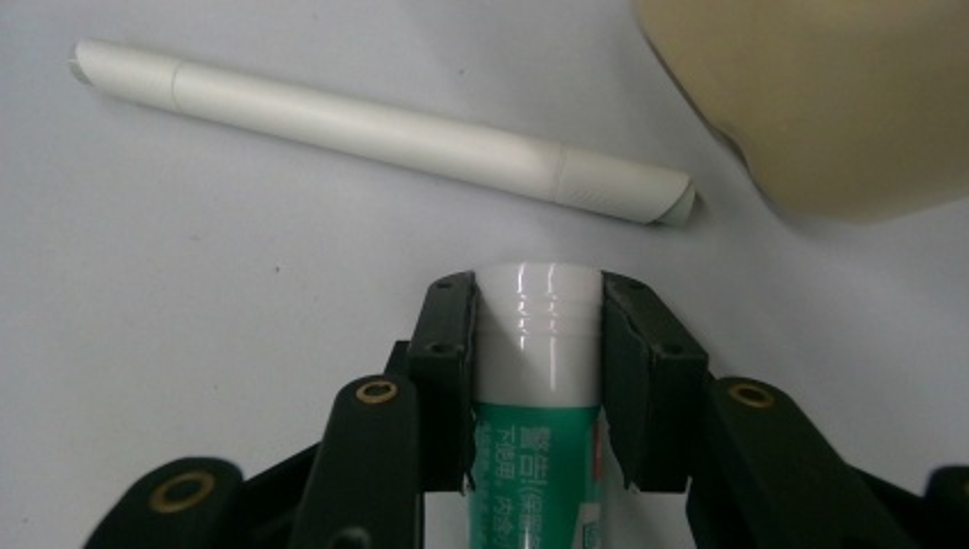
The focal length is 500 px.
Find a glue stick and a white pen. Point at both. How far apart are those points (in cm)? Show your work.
Glue stick: at (535, 467), depth ~ 6.9 cm
White pen: at (529, 165), depth ~ 10.3 cm
Offset across the image ~ 5.0 cm
Depth offset = 10.3 - 6.9 = 3.4 cm
Distance = sqrt(offset across the image**2 + depth offset**2) = sqrt(5.0**2 + 3.4**2) = 6.0 cm
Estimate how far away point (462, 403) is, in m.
0.07
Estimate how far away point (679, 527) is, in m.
0.10
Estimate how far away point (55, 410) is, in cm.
11.3
